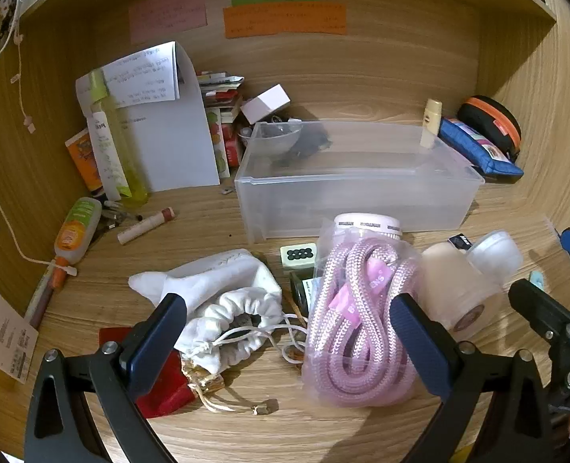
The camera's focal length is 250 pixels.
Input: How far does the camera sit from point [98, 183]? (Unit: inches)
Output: 12.2
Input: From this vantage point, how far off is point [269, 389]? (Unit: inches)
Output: 5.7
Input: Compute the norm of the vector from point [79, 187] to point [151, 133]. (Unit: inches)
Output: 6.1
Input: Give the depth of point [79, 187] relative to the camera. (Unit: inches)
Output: 11.1
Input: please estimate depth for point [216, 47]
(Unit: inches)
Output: 12.4
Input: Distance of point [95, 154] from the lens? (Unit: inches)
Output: 11.4
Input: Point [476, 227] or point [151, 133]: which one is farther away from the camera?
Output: point [151, 133]
